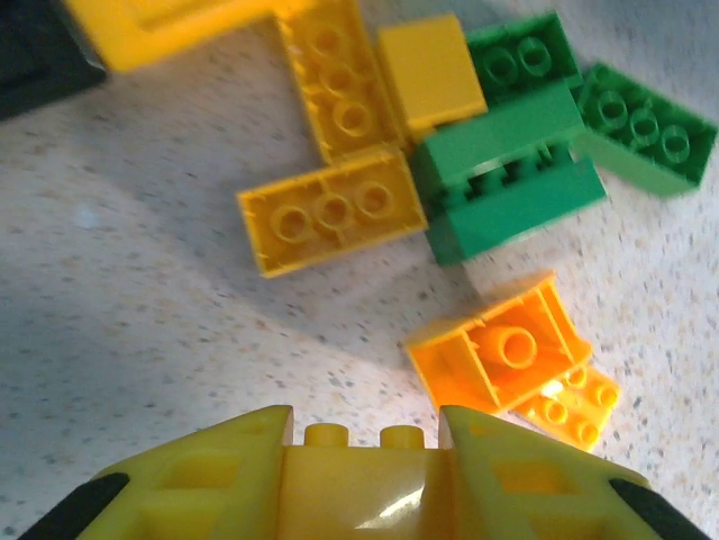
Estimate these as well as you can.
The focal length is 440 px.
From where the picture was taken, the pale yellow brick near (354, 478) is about 8.0 cm away.
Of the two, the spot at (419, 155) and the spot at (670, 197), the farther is the spot at (670, 197).
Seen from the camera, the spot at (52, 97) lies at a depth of 14.5 cm.
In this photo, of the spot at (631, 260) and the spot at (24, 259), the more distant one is the spot at (631, 260).
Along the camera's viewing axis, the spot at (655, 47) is 21.4 cm out.
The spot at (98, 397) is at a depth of 16.5 cm.
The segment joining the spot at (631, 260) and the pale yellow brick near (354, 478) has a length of 18.2 cm.
